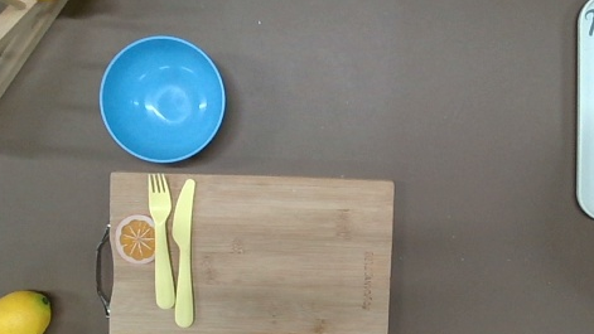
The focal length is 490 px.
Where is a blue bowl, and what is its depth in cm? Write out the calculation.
Position in the image: (160, 96)
Endpoints: (100, 99), (225, 99)
Apparent span = 225 − 100 = 125 px
Actual span ≈ 13.4 cm
Distance from the camera = focal length × actual span / apparent span = 490 × 13.4 / 125 = 52.5 cm
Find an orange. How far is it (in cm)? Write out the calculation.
Position in the image: (135, 230)
Endpoints: (134, 216), (134, 262)
Apparent span = 262 − 216 = 46 px
Actual span ≈ 5.5 cm
Distance from the camera = focal length × actual span / apparent span = 490 × 5.5 / 46 = 58.6 cm
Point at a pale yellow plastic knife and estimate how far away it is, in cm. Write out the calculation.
Position in the image: (183, 209)
Endpoints: (182, 327), (183, 185)
Apparent span = √((183 − 182)² + (327 − 185)²) = 142 px
Actual span ≈ 16.7 cm
Distance from the camera = focal length × actual span / apparent span = 490 × 16.7 / 142 = 57.6 cm
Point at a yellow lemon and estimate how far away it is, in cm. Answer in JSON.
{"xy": [15, 320], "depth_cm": 54.1}
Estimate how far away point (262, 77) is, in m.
0.576
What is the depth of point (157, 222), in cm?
56.5
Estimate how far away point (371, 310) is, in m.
0.576
